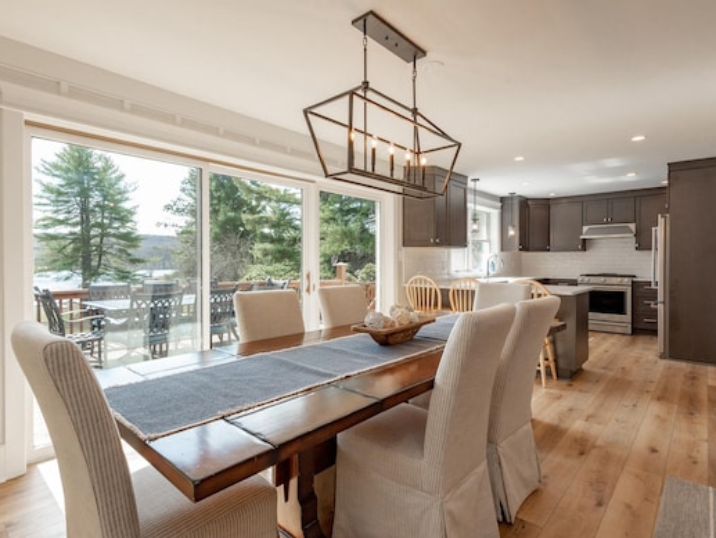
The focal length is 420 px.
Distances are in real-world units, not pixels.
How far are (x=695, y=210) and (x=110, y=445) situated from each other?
597 centimetres

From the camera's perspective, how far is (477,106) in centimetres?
327

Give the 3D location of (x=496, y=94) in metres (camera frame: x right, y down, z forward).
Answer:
(0.98, -1.23, 3.06)

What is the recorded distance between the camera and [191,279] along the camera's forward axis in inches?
129

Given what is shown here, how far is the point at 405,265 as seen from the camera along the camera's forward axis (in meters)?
5.20

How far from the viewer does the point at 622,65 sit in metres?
2.63

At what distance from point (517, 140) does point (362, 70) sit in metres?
2.22

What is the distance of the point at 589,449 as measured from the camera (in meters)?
2.75

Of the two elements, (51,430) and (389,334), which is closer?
(51,430)

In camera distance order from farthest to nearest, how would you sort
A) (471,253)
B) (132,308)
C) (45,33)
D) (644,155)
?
(471,253) > (644,155) > (132,308) > (45,33)

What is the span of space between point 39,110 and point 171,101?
0.82 meters

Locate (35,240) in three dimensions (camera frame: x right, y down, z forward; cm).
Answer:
(-198, -17, 248)

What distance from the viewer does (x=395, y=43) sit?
89.1 inches

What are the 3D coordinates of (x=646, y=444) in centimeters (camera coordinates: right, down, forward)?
(188, 115, 285)

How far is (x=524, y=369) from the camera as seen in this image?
6.85ft

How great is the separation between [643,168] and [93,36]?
6018mm

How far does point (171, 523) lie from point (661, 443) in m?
3.09

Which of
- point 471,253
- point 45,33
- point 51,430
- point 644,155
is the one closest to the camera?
point 51,430

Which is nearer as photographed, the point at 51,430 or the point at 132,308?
the point at 51,430

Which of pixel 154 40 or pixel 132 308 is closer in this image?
pixel 154 40

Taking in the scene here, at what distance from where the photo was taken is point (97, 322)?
277 centimetres

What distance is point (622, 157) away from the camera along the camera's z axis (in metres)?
4.94

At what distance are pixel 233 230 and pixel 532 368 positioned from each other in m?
2.54
